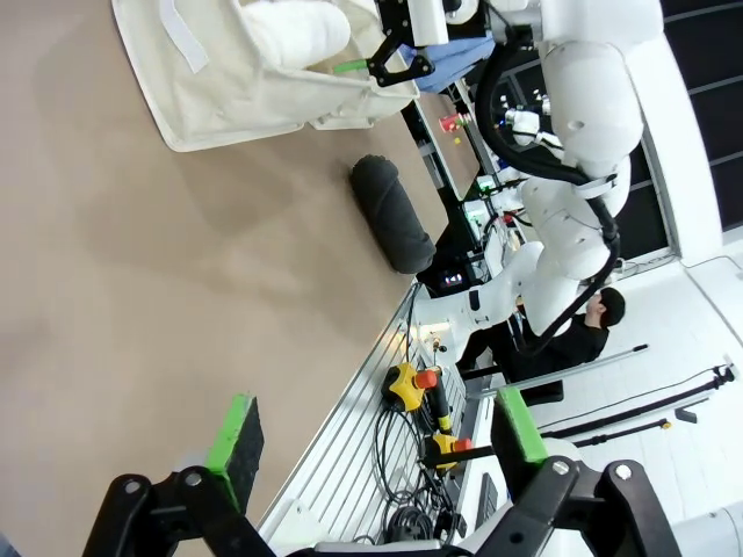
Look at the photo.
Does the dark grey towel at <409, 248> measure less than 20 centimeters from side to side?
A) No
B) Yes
B)
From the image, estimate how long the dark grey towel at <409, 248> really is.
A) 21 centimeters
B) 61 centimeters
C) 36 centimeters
A)
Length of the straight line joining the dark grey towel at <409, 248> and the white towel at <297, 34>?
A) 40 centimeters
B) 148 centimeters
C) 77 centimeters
A)
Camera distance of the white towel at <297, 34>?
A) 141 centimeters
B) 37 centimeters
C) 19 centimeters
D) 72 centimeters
B)
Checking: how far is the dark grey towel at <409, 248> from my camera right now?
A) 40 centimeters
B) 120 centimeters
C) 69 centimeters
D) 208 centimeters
C)
